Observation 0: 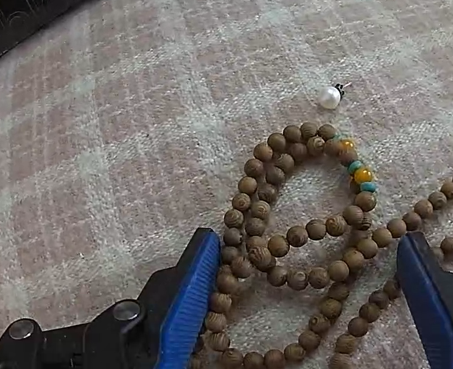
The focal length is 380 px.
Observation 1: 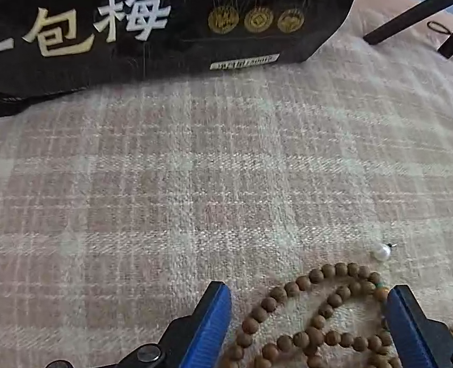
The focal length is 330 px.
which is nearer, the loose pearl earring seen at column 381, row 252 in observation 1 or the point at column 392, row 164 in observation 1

loose pearl earring seen at column 381, row 252 in observation 1

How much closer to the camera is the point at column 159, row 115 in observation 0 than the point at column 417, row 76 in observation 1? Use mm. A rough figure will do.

97

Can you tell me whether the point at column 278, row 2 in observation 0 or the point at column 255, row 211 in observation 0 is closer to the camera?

point at column 255, row 211 in observation 0

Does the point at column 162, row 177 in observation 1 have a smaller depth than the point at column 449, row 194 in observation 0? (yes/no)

no

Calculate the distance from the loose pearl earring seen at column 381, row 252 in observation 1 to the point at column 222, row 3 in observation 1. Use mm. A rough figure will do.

153

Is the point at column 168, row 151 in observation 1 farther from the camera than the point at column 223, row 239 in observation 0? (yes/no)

yes

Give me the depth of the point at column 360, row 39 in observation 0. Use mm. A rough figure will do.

151

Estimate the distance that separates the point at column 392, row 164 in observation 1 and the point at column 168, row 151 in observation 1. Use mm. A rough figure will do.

132

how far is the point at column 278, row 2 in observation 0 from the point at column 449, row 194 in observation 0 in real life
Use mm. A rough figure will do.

119

